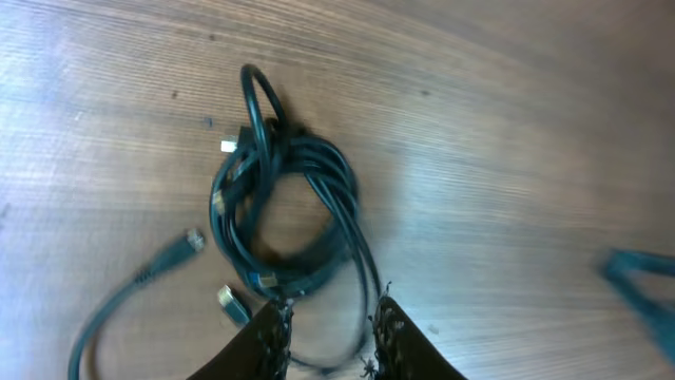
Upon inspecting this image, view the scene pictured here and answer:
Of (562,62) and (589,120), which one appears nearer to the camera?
(562,62)

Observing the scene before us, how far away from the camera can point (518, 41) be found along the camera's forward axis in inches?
11.60

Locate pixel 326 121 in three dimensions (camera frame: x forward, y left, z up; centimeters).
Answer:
(24.2, 0.8, 4.9)

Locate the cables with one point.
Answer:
(285, 212)

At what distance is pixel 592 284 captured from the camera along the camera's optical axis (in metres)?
0.416

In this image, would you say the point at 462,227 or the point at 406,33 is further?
the point at 462,227

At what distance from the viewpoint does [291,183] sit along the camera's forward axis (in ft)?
0.789

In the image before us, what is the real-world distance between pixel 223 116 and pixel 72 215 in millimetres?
102

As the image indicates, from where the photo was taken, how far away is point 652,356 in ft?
1.703

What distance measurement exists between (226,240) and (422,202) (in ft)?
0.524

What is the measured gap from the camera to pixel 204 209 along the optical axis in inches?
8.69

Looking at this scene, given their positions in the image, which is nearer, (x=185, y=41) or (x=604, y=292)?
(x=185, y=41)

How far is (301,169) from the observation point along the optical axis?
23.6cm

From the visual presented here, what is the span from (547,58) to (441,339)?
283 mm

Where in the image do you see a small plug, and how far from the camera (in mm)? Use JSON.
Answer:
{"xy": [230, 304], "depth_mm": 240}

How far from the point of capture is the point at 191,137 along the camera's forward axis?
0.210 metres

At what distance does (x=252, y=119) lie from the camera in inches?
8.14

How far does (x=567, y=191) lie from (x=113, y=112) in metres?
0.411

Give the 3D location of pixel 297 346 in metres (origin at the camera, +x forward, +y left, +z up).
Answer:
(0.269, 0.032, -0.123)
